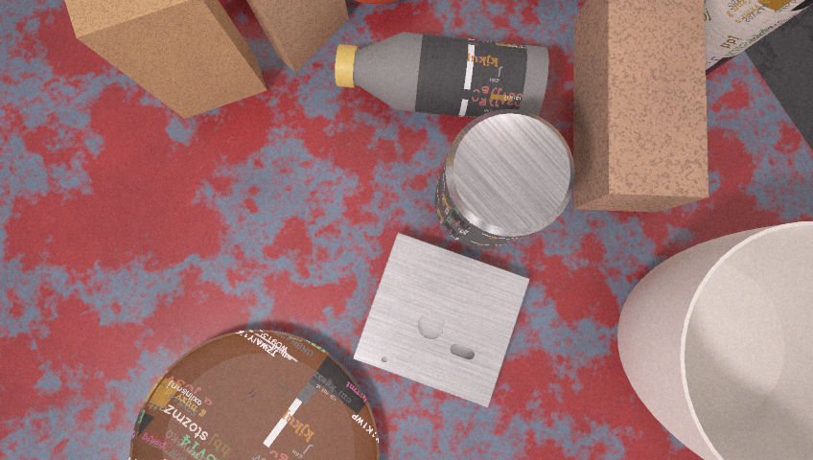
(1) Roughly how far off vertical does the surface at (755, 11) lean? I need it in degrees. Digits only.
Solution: 0
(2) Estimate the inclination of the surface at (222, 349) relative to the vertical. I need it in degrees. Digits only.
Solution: 59
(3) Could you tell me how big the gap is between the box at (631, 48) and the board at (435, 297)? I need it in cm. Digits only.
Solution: 6.6
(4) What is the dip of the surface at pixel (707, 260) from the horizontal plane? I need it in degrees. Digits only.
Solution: 89
